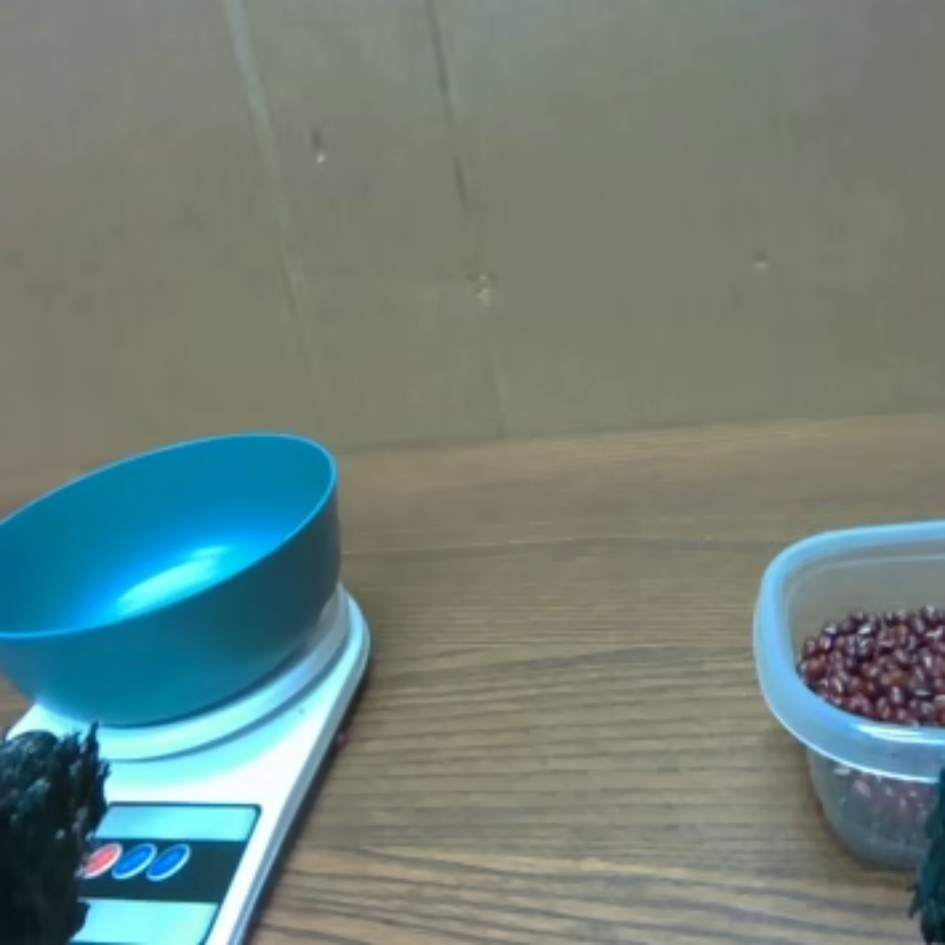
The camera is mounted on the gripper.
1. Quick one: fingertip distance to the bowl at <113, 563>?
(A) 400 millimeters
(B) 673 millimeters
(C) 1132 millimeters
A
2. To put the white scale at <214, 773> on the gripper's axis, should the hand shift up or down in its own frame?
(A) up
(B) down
B
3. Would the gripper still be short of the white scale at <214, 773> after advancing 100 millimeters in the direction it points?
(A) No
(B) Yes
B
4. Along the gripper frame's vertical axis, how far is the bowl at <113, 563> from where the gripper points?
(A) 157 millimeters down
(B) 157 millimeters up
A
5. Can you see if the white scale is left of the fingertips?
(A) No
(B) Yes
B
